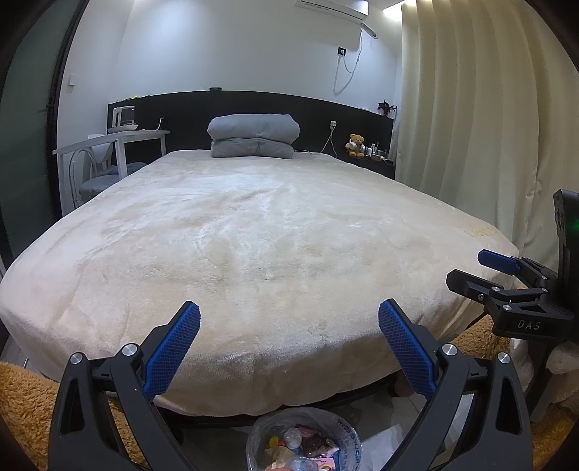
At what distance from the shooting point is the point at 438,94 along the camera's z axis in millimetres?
1319

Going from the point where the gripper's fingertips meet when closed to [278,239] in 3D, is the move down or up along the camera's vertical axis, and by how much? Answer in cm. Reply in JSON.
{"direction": "up", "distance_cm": 3.9}

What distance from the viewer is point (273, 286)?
0.951 feet

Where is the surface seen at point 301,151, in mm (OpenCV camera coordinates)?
(102, -888, 2078)

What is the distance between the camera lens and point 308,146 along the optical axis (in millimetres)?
2073

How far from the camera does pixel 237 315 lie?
24.4 centimetres

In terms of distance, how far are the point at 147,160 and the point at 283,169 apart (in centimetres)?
150.0

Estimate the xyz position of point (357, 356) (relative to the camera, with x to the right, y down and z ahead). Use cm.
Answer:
(9.1, 15.5, 26.7)

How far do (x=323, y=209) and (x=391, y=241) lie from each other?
0.599ft

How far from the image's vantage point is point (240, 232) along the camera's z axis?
0.390 m

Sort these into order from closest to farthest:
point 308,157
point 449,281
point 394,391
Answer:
point 449,281 < point 394,391 < point 308,157

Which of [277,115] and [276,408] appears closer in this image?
[276,408]

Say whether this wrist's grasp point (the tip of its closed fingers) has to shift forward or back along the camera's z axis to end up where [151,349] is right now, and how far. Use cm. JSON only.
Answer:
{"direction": "back", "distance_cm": 6.2}

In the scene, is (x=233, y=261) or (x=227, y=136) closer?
(x=233, y=261)

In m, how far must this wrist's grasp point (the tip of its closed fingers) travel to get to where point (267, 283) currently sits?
0.166

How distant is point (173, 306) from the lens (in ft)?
0.755

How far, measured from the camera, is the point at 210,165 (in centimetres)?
107.1

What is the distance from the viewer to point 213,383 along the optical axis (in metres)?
0.207

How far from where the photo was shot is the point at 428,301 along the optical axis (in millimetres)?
306

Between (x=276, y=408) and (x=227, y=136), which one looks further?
(x=227, y=136)

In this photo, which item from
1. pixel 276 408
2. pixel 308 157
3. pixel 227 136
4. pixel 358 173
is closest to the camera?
pixel 276 408

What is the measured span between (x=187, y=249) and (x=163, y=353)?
25.9cm

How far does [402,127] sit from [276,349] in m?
2.361

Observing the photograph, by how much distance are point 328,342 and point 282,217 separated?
0.289m

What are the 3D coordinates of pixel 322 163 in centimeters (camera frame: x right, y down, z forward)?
(21.3, -52.9, 143.1)

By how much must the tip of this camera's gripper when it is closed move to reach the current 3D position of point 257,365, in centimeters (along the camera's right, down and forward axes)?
(-3.7, 10.2, 8.9)

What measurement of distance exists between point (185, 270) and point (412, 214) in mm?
611
